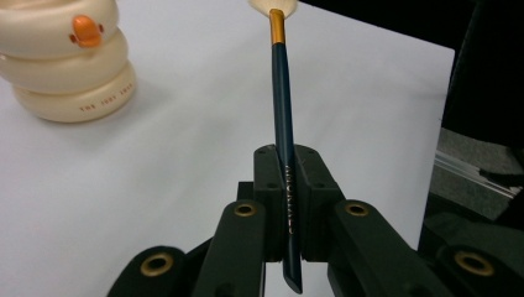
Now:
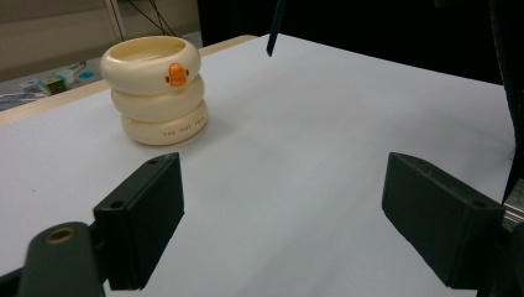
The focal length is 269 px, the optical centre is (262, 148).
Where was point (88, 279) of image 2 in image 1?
on the gripper
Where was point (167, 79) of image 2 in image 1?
[72, 38]
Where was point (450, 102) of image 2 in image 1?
[389, 59]
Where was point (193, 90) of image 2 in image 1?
[112, 51]
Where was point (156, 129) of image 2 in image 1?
[68, 103]
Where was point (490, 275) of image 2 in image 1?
on the gripper
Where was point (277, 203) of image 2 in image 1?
[229, 182]
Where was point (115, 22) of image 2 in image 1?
out of view
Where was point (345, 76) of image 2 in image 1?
[289, 29]
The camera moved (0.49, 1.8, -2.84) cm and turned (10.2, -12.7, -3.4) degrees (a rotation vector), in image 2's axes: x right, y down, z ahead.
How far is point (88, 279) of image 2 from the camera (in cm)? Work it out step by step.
In image 1: it moves with the camera, so can't triangulate
Depth by eye ≈ 4.8 cm
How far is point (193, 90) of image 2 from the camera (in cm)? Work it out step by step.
In image 1: (112, 51)
Lens distortion: small
Without the rotation = (112, 51) rotated by (-10.2, 12.7, 3.4) degrees = (191, 102)
Parallax in y = 102 - 90 = 12 px
Pixels from centre = 102 - 148 = -46 px
Depth = (focal length * move down - pixels from centre * move ahead) / parallax = (269 * 1.8 - (-46) * (-2.84)) / 12 = (484.2 - 130.64) / 12 = 353.56 / 12 = 29.5 cm
